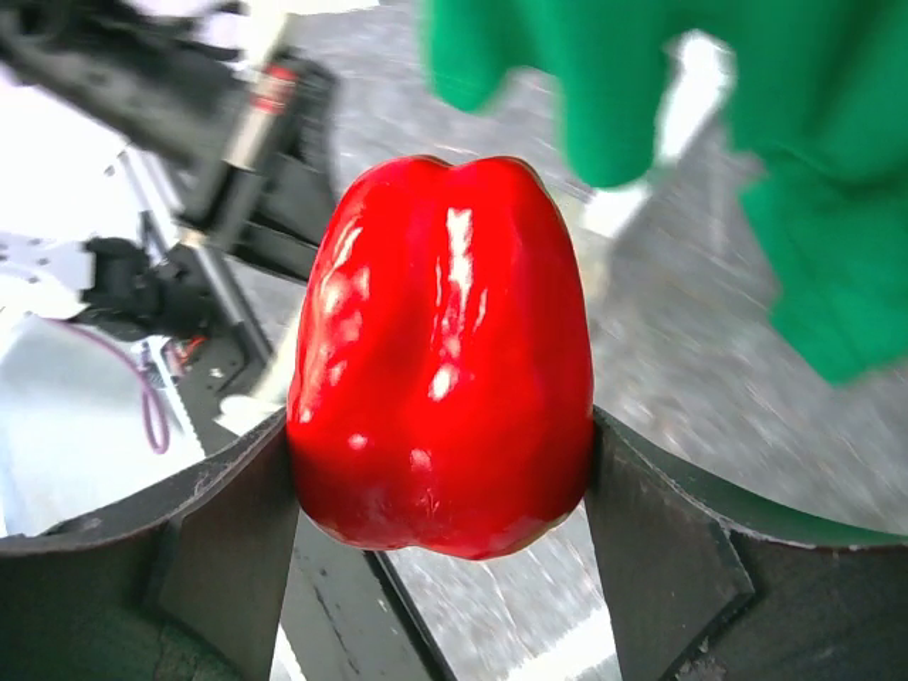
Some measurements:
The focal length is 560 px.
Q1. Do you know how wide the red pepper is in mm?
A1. approx. 65 millimeters

